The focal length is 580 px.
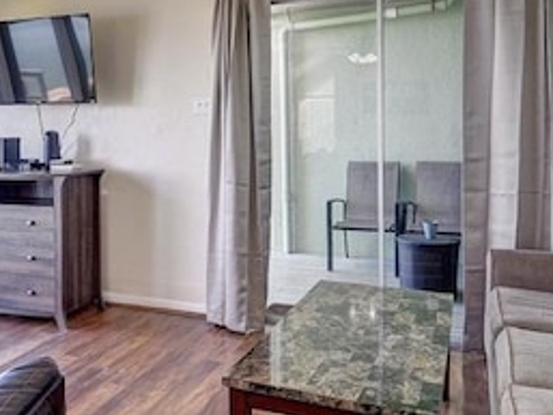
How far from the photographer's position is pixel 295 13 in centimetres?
371

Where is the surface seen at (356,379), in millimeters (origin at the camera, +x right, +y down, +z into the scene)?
(218, 496, 1850)

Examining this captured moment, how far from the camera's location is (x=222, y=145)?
143 inches

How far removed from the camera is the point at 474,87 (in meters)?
3.26

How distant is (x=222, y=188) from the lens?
12.0 ft

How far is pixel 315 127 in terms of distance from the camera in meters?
3.81

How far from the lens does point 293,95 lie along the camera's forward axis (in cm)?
381

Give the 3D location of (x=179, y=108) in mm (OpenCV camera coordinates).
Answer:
(-675, -685, 3856)

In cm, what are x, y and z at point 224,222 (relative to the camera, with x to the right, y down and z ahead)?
(-35, 8, 367)

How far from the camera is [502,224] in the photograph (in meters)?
3.29

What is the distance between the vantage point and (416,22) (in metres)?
3.50

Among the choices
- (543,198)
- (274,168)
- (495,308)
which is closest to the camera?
(495,308)

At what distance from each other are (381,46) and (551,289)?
1611 mm

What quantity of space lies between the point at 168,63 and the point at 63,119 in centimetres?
95

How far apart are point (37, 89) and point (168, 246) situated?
4.70ft

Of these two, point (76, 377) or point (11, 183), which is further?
point (11, 183)

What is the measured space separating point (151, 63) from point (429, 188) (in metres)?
1.97

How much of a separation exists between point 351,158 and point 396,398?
7.23 ft

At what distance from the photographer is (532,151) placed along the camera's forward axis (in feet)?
10.6

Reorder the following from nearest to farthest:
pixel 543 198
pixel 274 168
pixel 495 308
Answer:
pixel 495 308
pixel 543 198
pixel 274 168

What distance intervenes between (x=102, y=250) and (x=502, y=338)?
275cm

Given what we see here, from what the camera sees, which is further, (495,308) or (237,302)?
(237,302)

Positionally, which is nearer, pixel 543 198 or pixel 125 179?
pixel 543 198
